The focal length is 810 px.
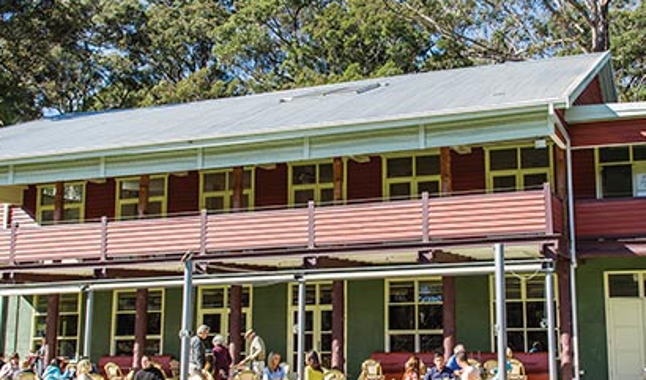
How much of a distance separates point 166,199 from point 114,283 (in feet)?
18.7

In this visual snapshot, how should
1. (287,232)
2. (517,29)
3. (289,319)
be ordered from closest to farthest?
(287,232) < (289,319) < (517,29)

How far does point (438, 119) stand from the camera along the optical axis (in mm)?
16325

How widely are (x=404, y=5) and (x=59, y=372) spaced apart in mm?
31508

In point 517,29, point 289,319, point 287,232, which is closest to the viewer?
point 287,232

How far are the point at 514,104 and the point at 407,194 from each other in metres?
5.08

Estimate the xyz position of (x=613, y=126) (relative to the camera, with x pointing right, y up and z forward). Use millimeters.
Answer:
(6192, 1352, 16790)

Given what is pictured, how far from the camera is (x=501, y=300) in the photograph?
39.6 ft

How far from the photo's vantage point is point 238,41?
164ft

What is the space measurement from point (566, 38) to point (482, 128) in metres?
25.9

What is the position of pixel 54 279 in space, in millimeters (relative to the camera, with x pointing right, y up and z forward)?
(-6693, -2274, 21051)

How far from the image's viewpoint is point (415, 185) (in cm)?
1967

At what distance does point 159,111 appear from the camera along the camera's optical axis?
87.9 ft

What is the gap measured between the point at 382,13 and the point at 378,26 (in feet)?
2.29

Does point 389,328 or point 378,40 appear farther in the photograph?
point 378,40

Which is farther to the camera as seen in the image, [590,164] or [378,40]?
[378,40]

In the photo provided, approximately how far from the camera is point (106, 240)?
19.1 meters

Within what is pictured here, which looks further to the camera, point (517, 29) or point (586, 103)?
point (517, 29)

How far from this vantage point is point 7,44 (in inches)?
1630

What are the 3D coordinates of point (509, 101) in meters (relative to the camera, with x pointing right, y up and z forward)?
(3.65, 1.72, 15.59)

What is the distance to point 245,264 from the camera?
61.7 ft

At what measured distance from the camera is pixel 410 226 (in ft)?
52.6

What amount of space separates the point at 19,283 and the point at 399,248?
10.6 m
